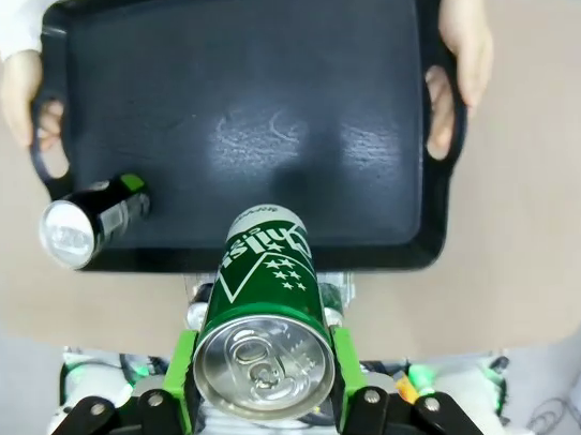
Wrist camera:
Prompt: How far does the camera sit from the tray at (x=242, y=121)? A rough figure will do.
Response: 35 cm

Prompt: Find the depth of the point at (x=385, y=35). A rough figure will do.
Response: 32 cm

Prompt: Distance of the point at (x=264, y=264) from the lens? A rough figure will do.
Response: 15 cm

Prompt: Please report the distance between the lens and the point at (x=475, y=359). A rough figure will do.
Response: 76 cm

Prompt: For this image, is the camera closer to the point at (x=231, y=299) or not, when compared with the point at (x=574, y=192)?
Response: Yep

